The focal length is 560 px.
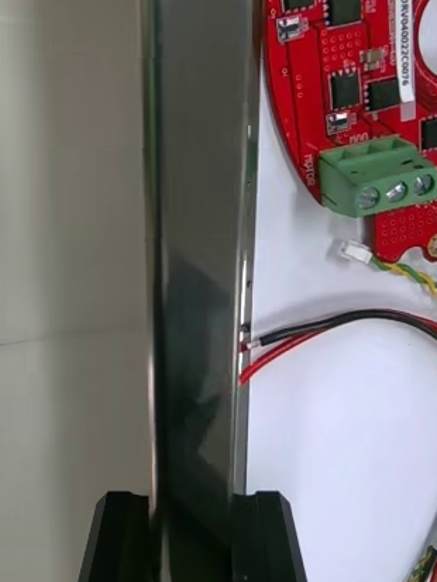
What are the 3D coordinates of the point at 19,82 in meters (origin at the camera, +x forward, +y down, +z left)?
(0.105, -0.041, 0.039)

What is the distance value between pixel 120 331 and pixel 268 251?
0.138 feet

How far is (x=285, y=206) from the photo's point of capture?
0.451 feet

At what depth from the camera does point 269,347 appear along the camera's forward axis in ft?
0.511

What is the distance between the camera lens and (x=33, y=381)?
137 millimetres

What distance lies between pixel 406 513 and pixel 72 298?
0.150 m

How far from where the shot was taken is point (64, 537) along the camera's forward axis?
0.533ft

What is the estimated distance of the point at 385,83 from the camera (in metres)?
0.130

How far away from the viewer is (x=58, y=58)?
0.105 meters

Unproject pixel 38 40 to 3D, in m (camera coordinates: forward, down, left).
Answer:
(0.102, -0.049, 0.035)

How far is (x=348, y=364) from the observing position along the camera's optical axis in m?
0.168

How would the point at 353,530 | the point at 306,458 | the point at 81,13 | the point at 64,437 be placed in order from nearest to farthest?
the point at 81,13 < the point at 64,437 < the point at 306,458 < the point at 353,530

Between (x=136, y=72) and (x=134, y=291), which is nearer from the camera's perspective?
(x=136, y=72)

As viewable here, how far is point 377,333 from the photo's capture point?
0.166 meters

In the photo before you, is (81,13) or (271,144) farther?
(271,144)

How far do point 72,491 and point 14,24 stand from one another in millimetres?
119

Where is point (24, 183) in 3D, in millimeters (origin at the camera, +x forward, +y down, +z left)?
(115, -23, 41)

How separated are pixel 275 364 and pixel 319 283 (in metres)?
0.026

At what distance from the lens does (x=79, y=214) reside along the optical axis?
12.1cm

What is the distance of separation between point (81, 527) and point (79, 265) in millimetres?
82

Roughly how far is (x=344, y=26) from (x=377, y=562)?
188 millimetres

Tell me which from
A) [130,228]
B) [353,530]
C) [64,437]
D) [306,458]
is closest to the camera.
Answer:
[130,228]
